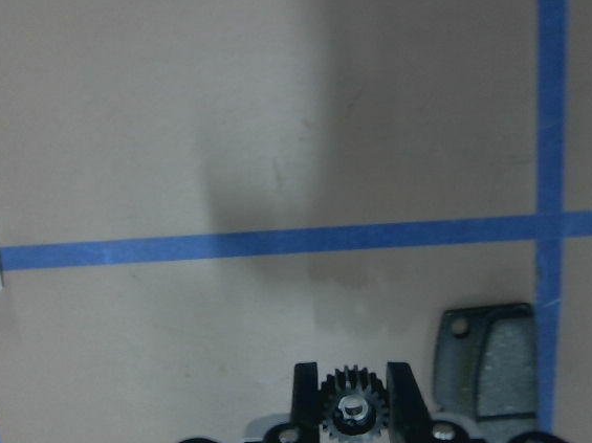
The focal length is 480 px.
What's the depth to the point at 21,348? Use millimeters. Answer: 199
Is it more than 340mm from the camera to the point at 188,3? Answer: No
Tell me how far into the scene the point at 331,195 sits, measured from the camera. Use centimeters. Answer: 17.3
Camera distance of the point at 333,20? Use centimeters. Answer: 15.7
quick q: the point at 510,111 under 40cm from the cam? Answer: Yes
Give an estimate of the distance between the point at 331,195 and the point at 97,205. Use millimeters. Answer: 86
